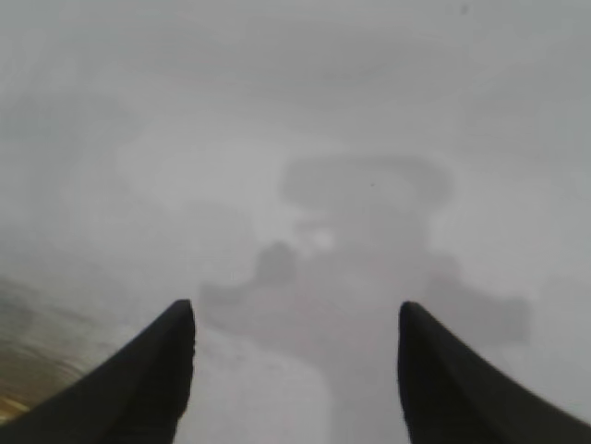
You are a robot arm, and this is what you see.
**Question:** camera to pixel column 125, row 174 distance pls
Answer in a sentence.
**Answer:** I'd say 30 cm.

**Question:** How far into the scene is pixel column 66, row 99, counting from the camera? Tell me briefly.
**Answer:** Looks like 31 cm.

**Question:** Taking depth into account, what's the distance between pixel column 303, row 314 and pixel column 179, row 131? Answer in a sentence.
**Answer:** That's roughly 13 cm.

